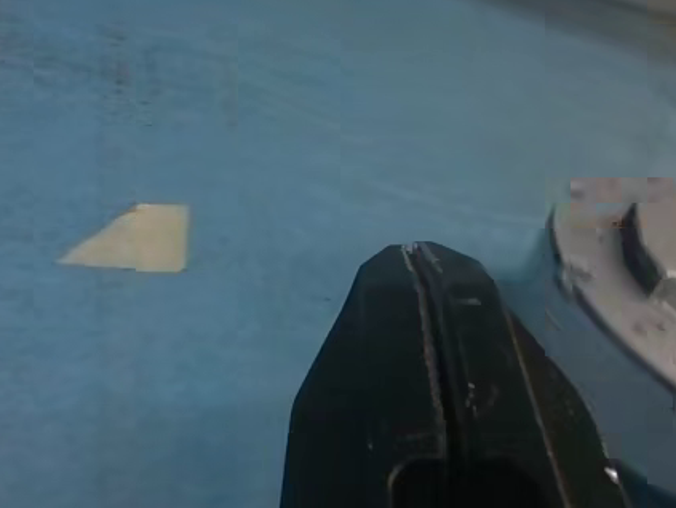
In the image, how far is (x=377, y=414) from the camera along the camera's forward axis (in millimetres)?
64

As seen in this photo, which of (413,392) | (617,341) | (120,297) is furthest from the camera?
(120,297)

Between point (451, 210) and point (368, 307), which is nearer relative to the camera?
point (368, 307)

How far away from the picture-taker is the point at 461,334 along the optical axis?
73 millimetres

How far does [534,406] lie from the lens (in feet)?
0.22

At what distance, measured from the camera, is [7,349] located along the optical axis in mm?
133

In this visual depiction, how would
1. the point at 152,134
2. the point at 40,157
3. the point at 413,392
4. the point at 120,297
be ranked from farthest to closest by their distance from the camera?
the point at 152,134 → the point at 40,157 → the point at 120,297 → the point at 413,392

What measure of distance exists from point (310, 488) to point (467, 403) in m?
0.02

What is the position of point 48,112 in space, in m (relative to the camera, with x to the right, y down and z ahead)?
(-0.090, -0.044, 0.192)

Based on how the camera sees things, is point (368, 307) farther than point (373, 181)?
No

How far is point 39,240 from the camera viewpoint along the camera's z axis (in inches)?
6.13

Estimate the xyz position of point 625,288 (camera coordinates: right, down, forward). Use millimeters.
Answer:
(65, 8, 141)

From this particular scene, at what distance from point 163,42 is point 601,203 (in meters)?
0.18

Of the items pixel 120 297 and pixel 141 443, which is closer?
pixel 141 443

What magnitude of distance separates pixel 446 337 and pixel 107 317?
3.94 inches

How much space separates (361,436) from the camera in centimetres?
6.3

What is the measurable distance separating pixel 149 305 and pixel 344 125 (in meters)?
0.13

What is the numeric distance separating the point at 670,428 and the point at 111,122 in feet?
0.58

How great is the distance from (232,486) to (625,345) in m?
0.09

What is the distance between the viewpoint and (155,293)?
0.16 m

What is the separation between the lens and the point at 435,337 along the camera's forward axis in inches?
2.89

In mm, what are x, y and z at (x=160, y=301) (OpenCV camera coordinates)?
(-44, 12, 157)

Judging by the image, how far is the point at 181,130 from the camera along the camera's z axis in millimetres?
212
